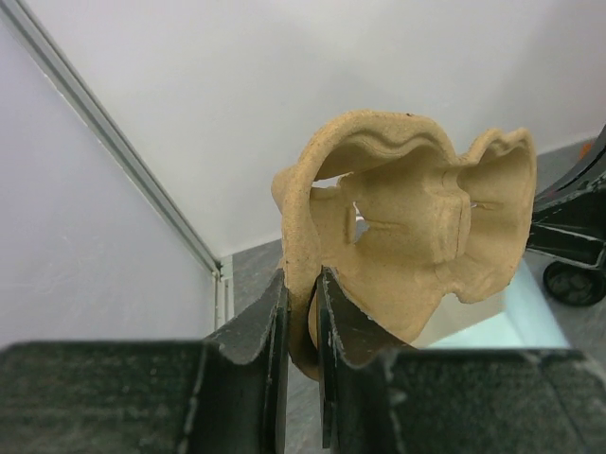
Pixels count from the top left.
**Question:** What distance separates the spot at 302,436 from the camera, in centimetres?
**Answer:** 59

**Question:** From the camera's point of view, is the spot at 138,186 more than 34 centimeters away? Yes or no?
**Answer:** Yes

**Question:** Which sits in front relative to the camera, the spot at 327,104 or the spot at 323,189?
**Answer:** spot at 323,189

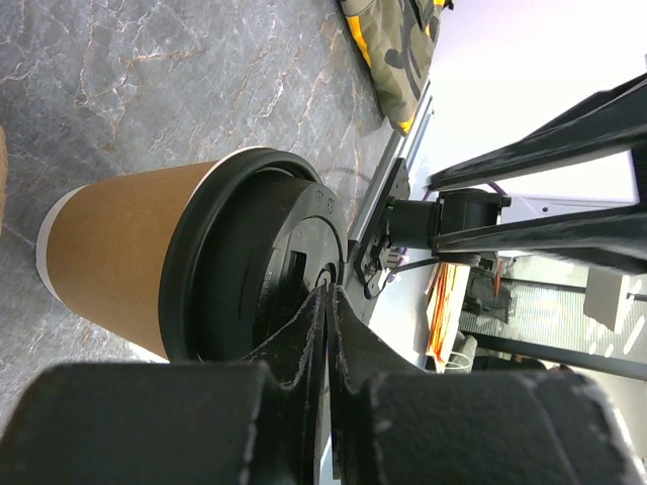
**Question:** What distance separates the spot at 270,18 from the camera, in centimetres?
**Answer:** 28

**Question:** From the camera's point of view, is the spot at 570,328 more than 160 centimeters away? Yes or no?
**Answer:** Yes

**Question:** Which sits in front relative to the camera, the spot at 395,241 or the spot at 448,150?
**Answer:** spot at 395,241

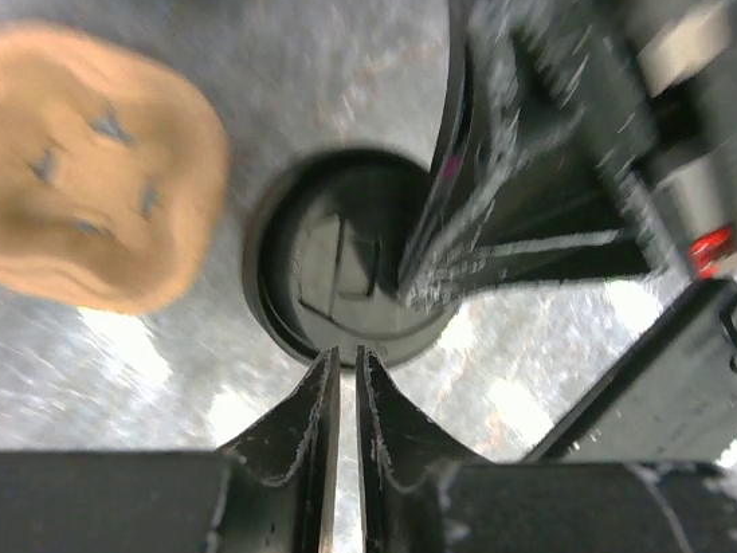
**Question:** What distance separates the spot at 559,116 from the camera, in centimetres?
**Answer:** 10

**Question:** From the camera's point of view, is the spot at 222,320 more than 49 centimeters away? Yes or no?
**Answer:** No

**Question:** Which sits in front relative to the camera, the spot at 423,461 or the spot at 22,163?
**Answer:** spot at 423,461

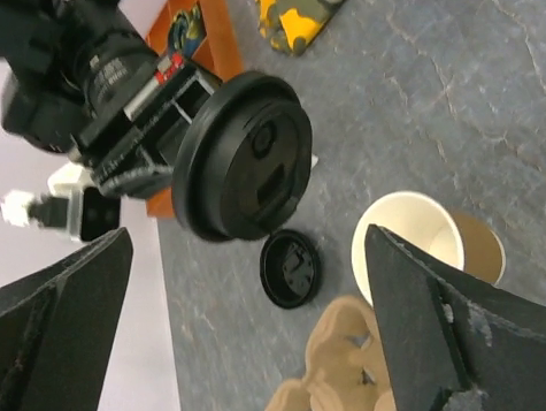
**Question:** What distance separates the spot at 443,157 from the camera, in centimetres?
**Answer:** 40

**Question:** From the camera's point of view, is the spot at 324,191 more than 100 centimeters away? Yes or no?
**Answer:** No

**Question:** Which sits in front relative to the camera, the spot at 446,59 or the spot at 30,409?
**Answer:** spot at 30,409

